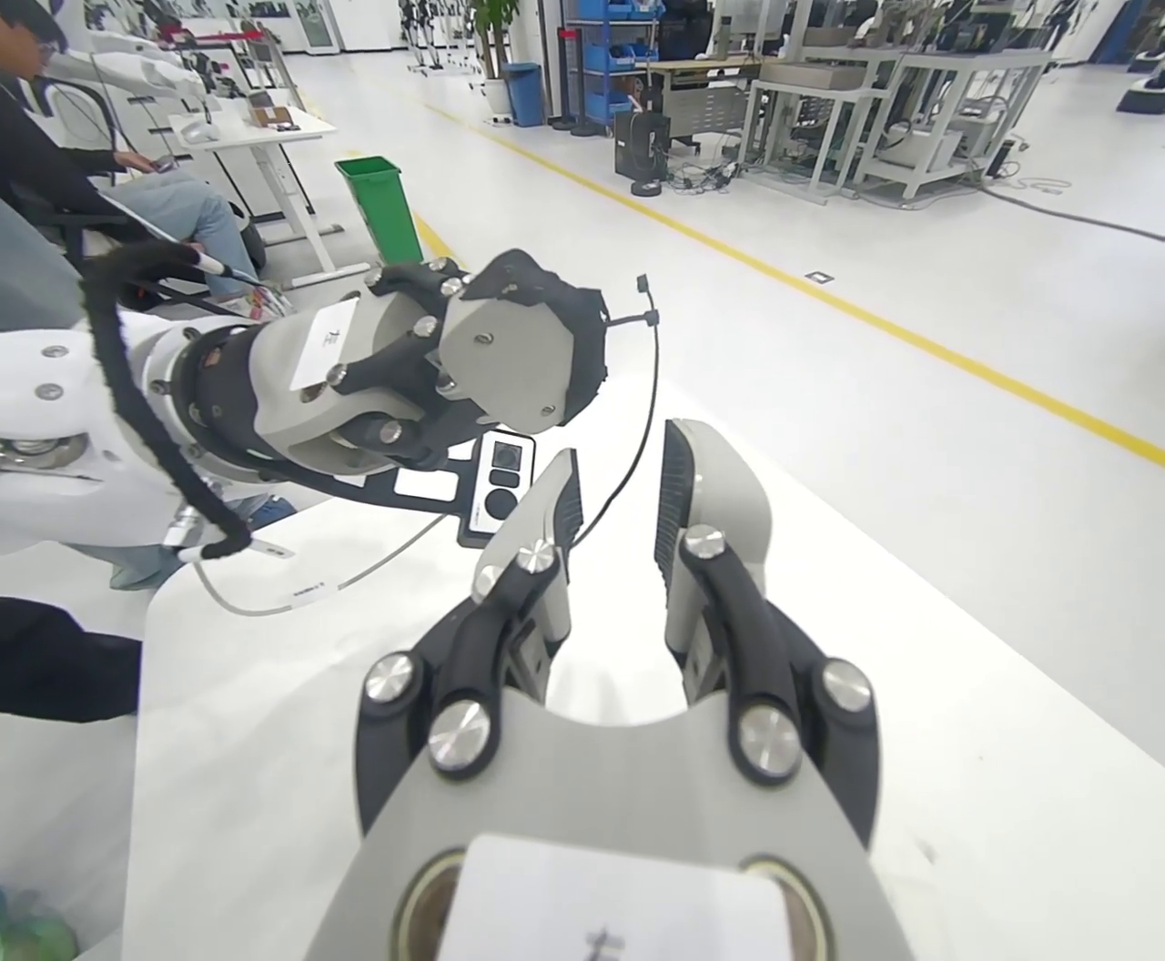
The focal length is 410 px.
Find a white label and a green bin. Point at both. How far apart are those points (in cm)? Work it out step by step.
White label: pixel (528, 899), depth ≈ 4.3 cm
Green bin: pixel (374, 181), depth ≈ 199.5 cm
Offset in the image plane ≈ 180.9 cm
Depth offset = 199.5 − 4.3 = 195.2 cm
Distance = √(offset in the image plane² + depth offset²) = √(180.9² + 195.2²) = 266.1 cm
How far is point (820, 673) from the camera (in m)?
0.067
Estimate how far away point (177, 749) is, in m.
0.294
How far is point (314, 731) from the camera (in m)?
0.301
